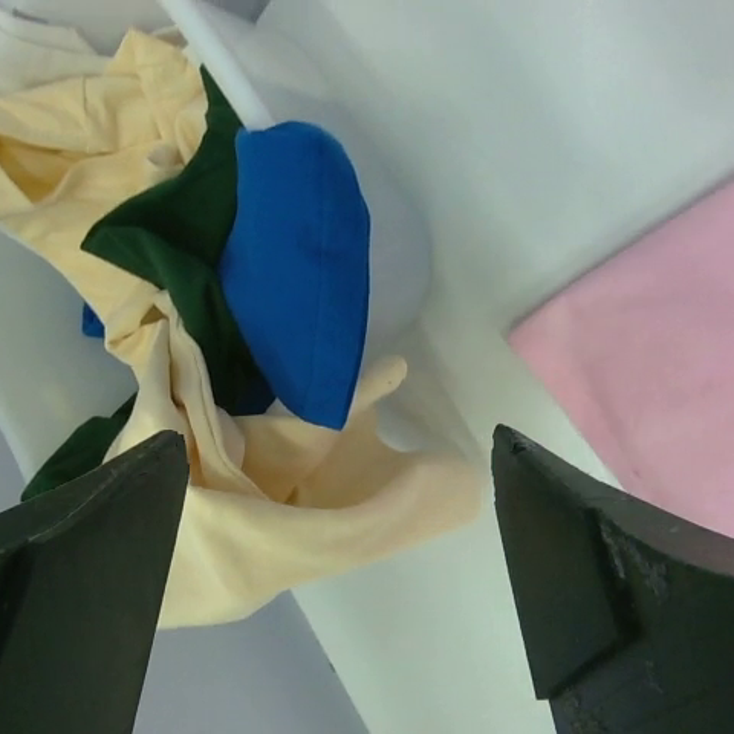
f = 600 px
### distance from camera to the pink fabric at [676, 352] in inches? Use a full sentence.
Seen from the camera, the pink fabric at [676, 352] lies at a depth of 11.5 inches.

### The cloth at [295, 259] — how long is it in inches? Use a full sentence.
Measured along its longest side, the cloth at [295, 259] is about 4.3 inches.

